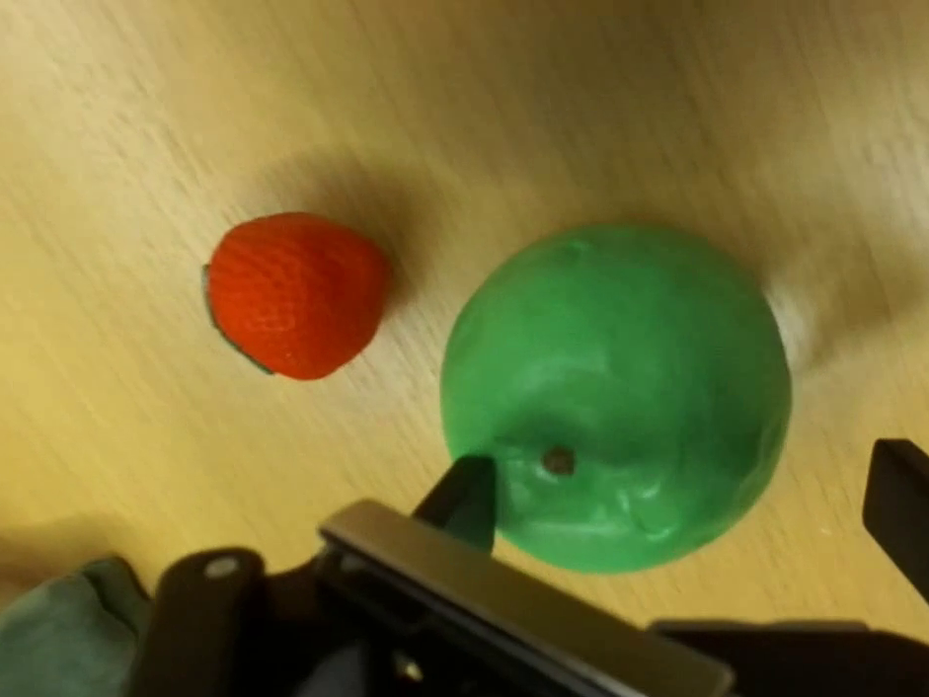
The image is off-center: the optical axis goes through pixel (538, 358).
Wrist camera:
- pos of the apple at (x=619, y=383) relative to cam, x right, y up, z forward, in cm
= (1.6, -0.5, 13.8)
